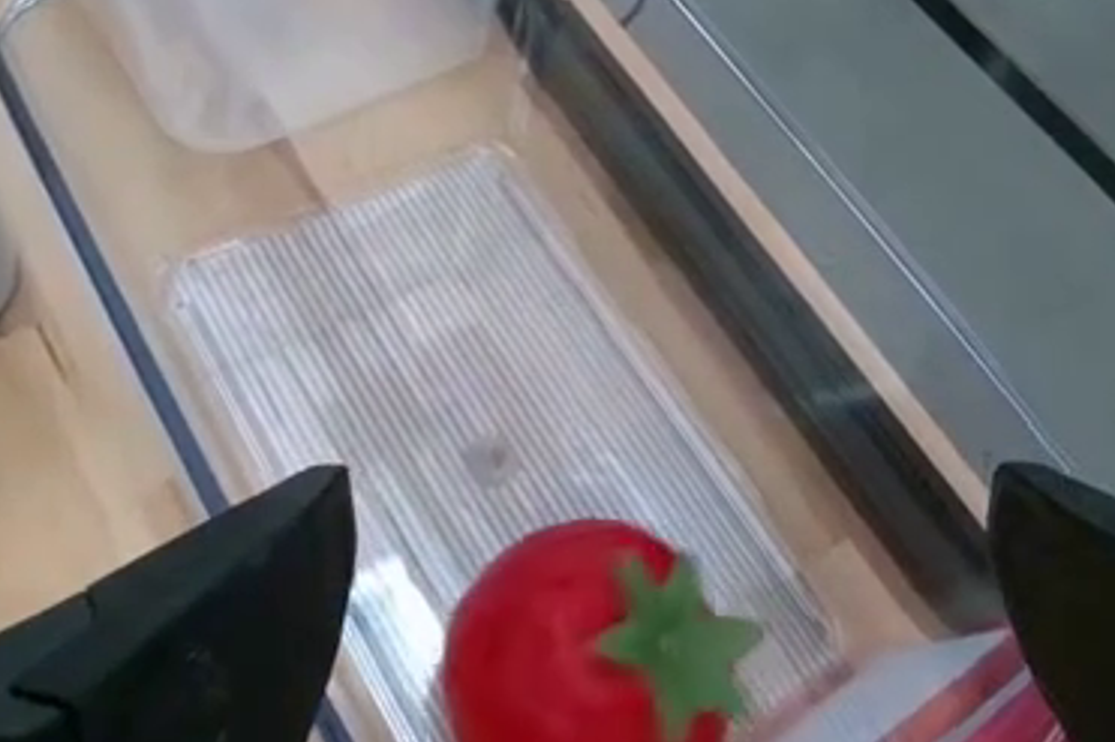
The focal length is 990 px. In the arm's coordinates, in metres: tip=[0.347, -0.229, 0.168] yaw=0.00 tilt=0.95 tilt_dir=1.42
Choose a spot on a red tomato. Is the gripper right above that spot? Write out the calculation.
Red tomato: at (572, 674)
Spot straight below the gripper: (529, 716)
Error right in the image: about 0.009 m
Error up in the image: about 0.008 m
Image right, in the arm's axes = (cos(yaw), sin(yaw)) = (cos(0.00), sin(0.00)) = (1.000, 0.000)
Image up, in the arm's axes = (-sin(yaw), cos(yaw)) = (0.000, 1.000)
Move = error right * image right + error up * image up = 0.009 * (1.000, 0.000) + 0.008 * (0.000, 1.000) = (0.009, 0.008) m
Goal = tip + move = (0.347, -0.229) + (0.009, 0.008) = (0.356, -0.221) m
Length of the move = sqrt(0.009^2 + 0.008^2) = 0.012 m
Lined up (within 0.02 m)? 0.012 < 0.02, so yes
